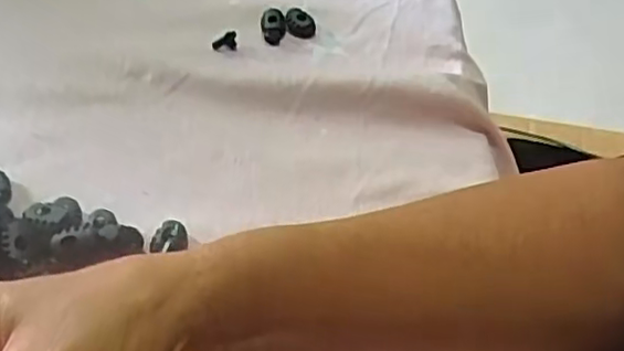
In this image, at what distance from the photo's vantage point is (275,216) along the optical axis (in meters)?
0.378

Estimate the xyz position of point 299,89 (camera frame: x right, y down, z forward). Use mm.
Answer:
(-7, -52, 429)

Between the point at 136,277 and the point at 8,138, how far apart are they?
21.4cm

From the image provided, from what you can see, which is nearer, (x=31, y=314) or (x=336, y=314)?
(x=31, y=314)

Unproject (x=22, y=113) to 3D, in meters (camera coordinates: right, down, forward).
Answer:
(-0.174, -0.038, 0.424)

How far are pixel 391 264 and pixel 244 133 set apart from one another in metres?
0.168

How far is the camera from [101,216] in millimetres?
367

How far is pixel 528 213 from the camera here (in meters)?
0.299

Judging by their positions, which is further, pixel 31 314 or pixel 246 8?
pixel 246 8

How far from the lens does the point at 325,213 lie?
38.5 centimetres

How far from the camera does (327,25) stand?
0.484m

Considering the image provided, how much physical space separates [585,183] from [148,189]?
22.7 centimetres

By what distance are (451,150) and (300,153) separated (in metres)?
0.088

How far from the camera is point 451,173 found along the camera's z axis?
0.401 metres

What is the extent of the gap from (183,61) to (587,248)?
0.909ft

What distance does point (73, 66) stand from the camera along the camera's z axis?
0.452 meters

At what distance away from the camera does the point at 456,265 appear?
283 mm

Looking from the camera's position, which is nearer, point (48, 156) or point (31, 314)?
point (31, 314)

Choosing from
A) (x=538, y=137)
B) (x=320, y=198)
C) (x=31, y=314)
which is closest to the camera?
(x=31, y=314)

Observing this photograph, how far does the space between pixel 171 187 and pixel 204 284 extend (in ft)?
0.501

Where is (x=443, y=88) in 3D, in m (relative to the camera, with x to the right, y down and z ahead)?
(0.079, -0.052, 0.420)

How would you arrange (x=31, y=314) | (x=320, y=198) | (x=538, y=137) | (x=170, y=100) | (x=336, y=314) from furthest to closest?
(x=538, y=137)
(x=170, y=100)
(x=320, y=198)
(x=336, y=314)
(x=31, y=314)

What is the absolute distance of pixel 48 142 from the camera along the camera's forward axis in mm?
412
